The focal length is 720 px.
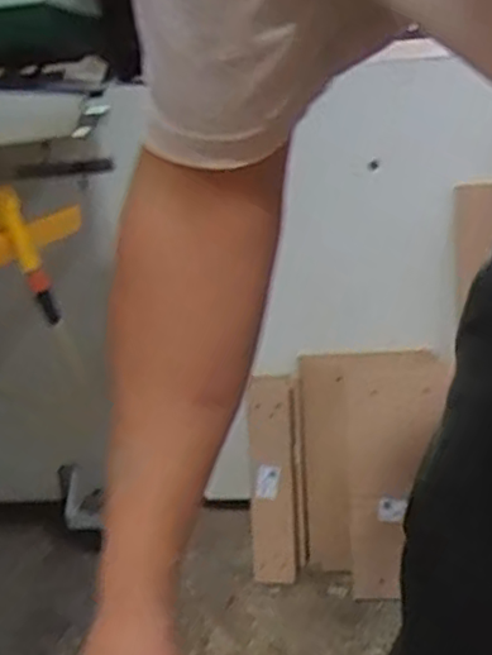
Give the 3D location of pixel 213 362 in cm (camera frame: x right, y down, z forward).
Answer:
(-1.9, 2.0, 41.0)

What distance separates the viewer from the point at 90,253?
4.912 ft

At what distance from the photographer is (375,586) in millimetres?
1326

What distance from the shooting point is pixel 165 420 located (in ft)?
1.319

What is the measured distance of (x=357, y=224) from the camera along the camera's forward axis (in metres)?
1.321

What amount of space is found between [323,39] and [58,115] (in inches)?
39.35

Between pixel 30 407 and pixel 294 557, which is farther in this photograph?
pixel 30 407

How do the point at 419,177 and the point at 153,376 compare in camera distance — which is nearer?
the point at 153,376

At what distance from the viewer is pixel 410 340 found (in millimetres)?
1377

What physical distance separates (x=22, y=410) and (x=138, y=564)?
1.364 m

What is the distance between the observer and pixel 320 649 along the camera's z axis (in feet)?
4.046

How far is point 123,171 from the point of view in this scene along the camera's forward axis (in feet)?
4.603

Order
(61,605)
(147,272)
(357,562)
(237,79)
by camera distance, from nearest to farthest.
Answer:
(237,79) < (147,272) < (357,562) < (61,605)

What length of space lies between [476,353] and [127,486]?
0.269 metres

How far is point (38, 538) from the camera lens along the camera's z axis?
5.637 ft

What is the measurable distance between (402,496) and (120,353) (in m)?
1.046

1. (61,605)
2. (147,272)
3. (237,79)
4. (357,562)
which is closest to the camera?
(237,79)

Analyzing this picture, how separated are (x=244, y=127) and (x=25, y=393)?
4.668ft

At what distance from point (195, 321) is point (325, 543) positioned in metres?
1.118

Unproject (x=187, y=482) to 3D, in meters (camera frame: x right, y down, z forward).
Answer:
(-0.033, 0.089, 0.412)

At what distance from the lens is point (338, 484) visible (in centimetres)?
139.9

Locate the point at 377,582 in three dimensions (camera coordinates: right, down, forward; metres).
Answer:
(0.246, 0.477, 1.327)

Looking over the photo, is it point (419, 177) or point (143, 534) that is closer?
point (143, 534)
